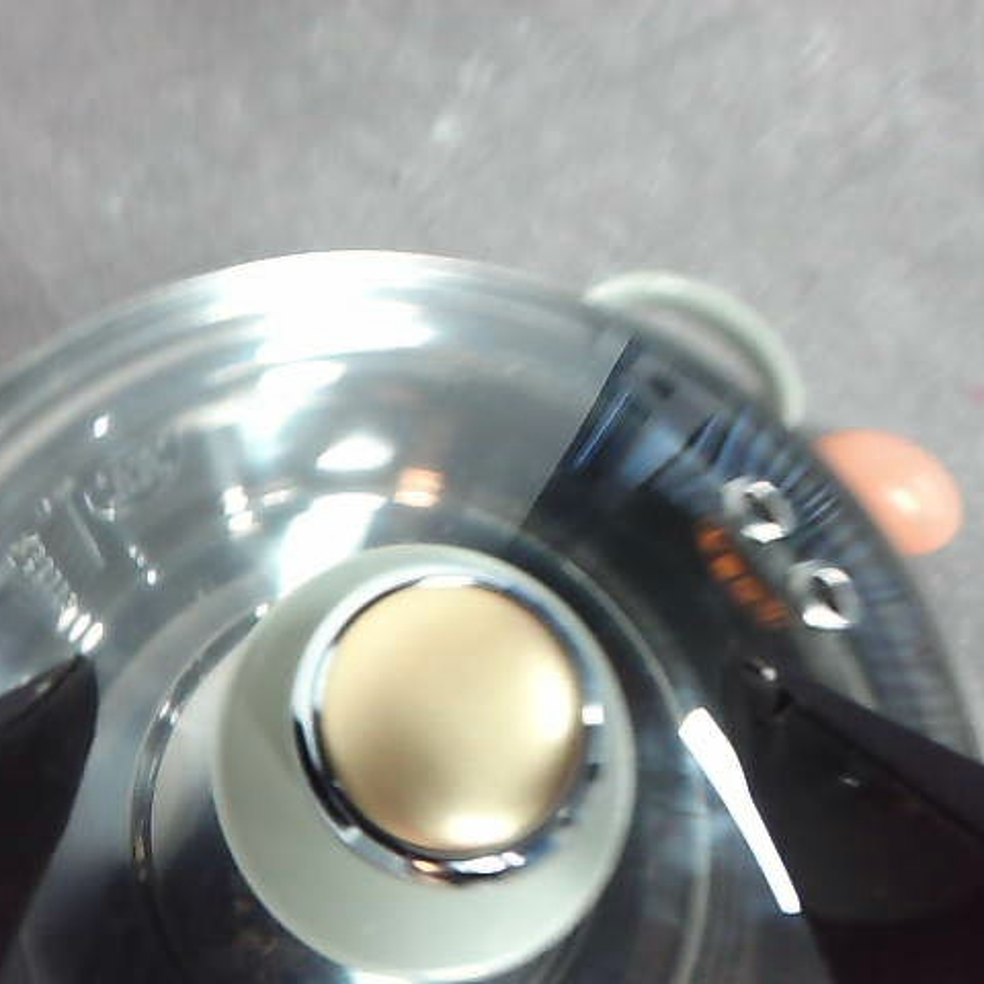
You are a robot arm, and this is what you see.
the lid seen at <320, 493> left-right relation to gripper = left
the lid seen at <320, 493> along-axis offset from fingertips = 5.1 inches
